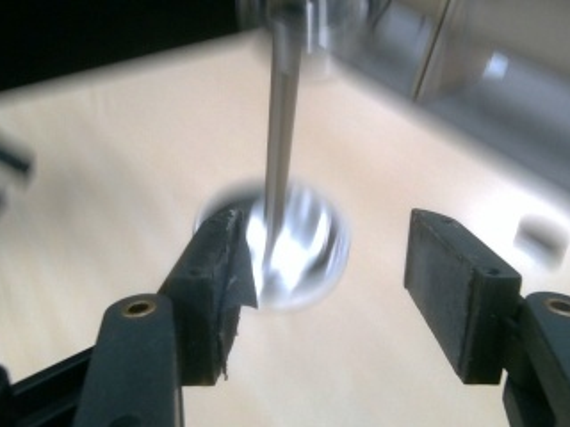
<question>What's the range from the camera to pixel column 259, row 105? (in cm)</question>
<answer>Approx. 52.5 cm.</answer>
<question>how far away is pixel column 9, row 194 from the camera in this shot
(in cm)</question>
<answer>Approx. 38.6 cm.</answer>
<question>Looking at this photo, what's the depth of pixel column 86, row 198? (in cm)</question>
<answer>Approx. 39.1 cm.</answer>
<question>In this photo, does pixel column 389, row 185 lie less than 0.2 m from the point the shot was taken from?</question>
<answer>No.</answer>
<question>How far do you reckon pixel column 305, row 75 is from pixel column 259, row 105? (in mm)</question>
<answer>Approx. 111 mm.</answer>
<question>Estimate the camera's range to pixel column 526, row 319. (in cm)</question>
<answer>Approx. 6.5 cm.</answer>
